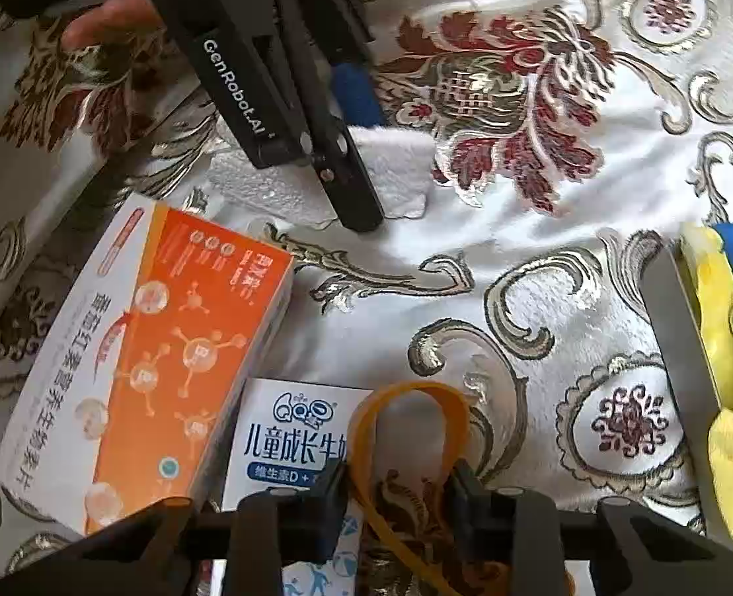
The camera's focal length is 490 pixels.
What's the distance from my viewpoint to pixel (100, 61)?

~0.184m.

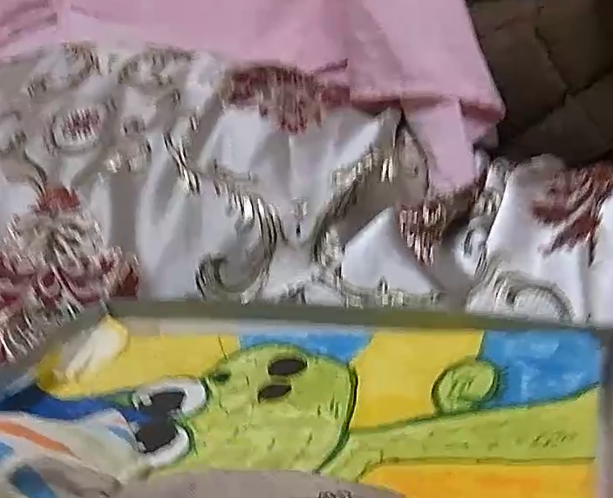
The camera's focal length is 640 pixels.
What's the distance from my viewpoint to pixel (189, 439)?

~0.331m.

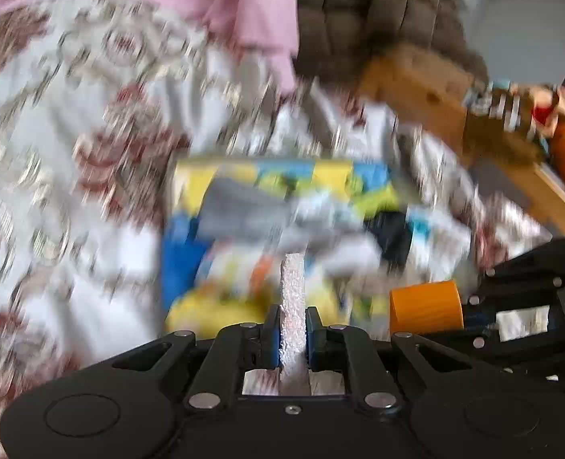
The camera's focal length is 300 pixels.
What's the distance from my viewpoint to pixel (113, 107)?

~0.292m.

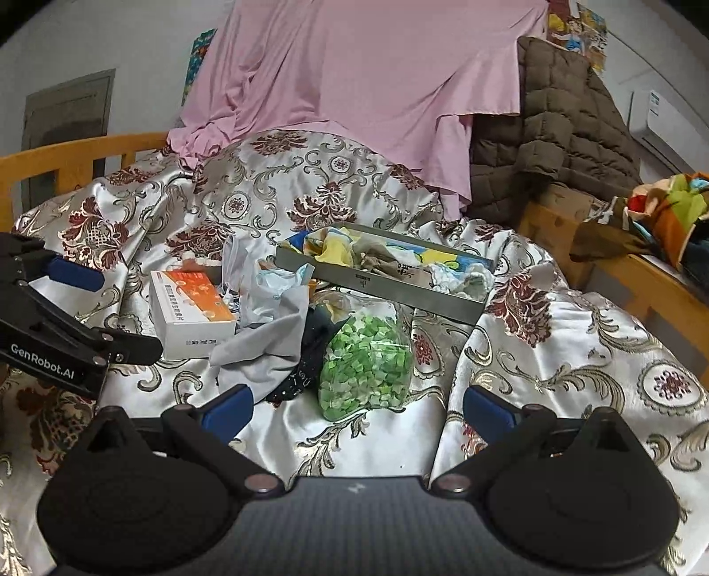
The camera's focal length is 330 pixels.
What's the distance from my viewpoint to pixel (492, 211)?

~0.827m.

